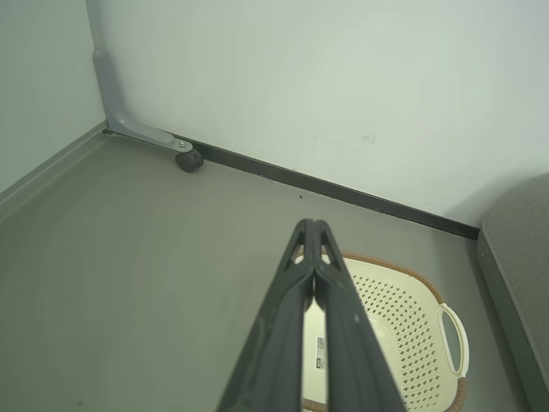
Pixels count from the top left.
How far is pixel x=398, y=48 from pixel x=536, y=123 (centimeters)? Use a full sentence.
The 3D distance between pixel x=398, y=48 and pixel x=536, y=123 comes to 35.5 cm.
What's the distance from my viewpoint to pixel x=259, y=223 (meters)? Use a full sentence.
The distance from the camera to pixel x=259, y=223 is 0.689 m.
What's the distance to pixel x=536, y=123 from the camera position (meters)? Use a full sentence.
The camera is separated from pixel x=536, y=123 by 0.533 m.
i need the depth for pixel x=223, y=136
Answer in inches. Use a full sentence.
The range from the camera to pixel x=223, y=136 is 29.6 in.
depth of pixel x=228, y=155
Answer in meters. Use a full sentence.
Measured from the camera, pixel x=228, y=155 is 0.786 m away.
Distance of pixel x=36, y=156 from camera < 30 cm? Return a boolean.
false
